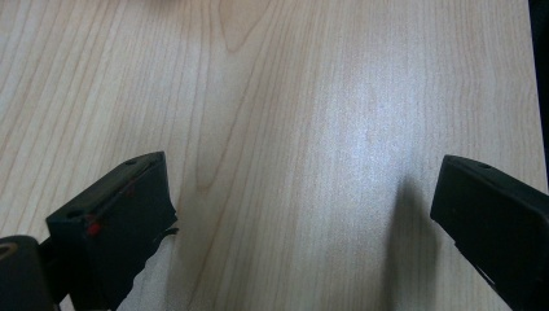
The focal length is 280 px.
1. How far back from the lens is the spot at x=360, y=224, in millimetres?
Approximately 99 millimetres.
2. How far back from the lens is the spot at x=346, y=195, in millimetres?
Approximately 102 millimetres.
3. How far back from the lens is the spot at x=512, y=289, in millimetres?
Approximately 62 millimetres.
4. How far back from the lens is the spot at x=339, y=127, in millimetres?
Approximately 109 millimetres.
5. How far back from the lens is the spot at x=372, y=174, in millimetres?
Approximately 104 millimetres.
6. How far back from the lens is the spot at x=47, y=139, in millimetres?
Approximately 107 millimetres.
